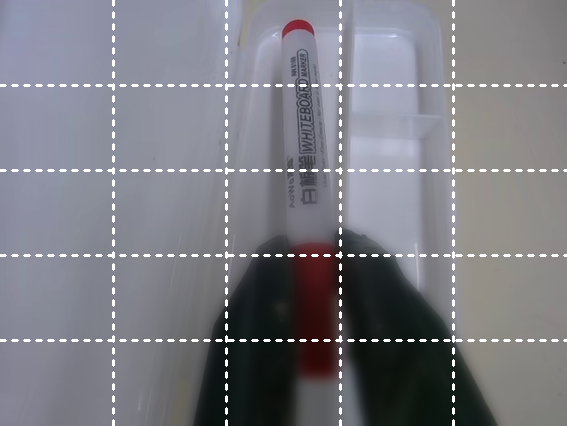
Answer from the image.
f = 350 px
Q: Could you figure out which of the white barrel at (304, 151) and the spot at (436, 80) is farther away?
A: The spot at (436, 80) is further away.
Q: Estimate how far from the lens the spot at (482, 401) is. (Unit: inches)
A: The spot at (482, 401) sits about 2.1 in away.
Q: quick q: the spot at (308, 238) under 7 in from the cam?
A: Yep
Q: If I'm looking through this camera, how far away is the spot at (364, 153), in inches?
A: Approximately 6.0 in.
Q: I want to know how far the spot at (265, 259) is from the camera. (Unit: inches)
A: I'd say 3.2 in.
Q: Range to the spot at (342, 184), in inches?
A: Roughly 5.8 in.
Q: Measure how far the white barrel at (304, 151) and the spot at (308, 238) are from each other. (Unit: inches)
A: Roughly 1.1 in.
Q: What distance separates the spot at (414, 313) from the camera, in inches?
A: 2.6 in, roughly.
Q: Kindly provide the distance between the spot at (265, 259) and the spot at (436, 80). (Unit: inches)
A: About 5.2 in.
